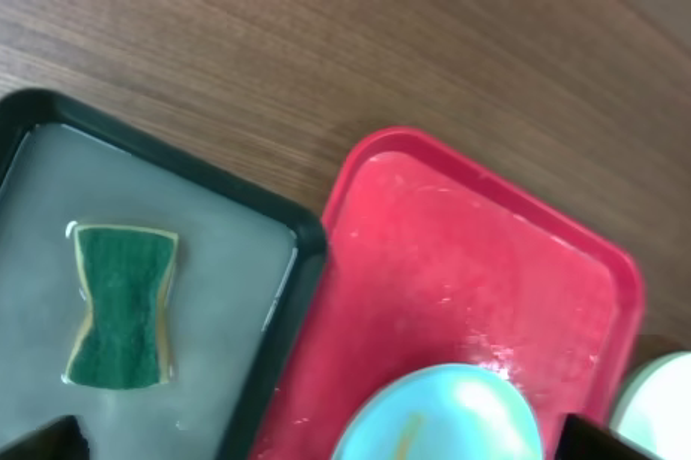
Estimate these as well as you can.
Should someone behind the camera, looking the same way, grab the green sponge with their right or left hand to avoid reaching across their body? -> left
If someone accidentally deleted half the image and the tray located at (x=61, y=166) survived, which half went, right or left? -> right
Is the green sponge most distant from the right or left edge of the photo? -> right
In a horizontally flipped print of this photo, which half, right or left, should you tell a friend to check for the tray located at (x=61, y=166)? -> right
